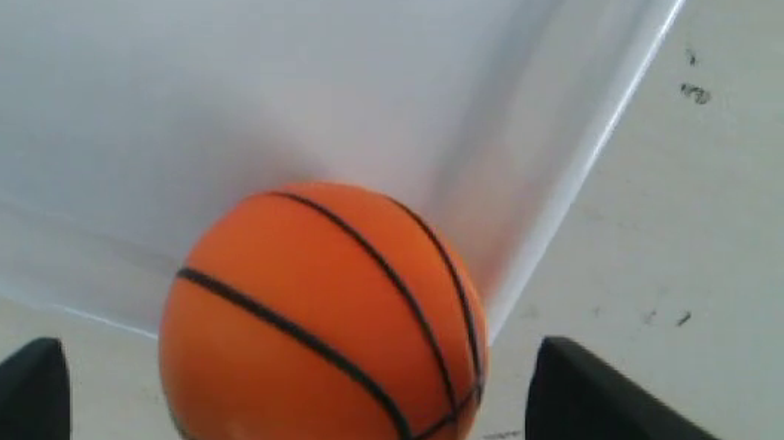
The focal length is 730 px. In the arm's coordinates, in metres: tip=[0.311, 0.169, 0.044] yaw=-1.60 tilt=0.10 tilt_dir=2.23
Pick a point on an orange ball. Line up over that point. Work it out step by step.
Orange ball: pixel (322, 347)
Going straight down, the gripper lands at: (302, 391)
Gap right in the picture ≈ 0.003 m
Gap up in the picture ≈ 0.012 m
Picture right, in the arm's axes = (cos(yaw), sin(yaw)) = (cos(-1.60), sin(-1.60)) = (-0.029, -1.000)
Picture up, in the arm's axes = (-sin(yaw), cos(yaw)) = (1.000, -0.029)
Move = gap right × picture right + gap up × picture up = 0.003 × (-0.029, -1.000) + 0.012 × (1.000, -0.029) = (0.012, -0.003) m
Target = tip + move = (0.311, 0.169) + (0.012, -0.003) = (0.323, 0.166) m
Length of the move = √(0.012² + (-0.003)²) = 0.012 m
Lined up to begin with (within 0.02 m)? 0.012 < 0.02, so yes
